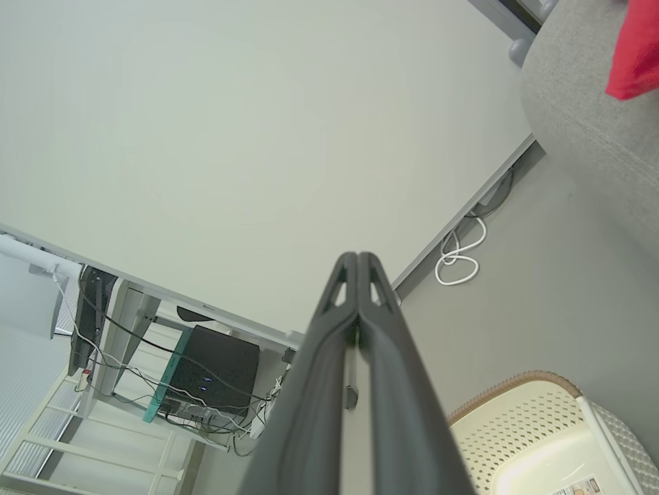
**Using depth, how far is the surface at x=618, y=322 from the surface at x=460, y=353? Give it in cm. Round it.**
It comes to 32 cm.

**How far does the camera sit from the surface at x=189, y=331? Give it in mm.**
It's about 2175 mm away.

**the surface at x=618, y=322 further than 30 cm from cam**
yes

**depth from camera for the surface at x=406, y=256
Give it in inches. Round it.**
Around 35 in.

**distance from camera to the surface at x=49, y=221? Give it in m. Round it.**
0.86 m.

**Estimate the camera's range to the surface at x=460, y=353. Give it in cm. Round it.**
Estimated at 70 cm.

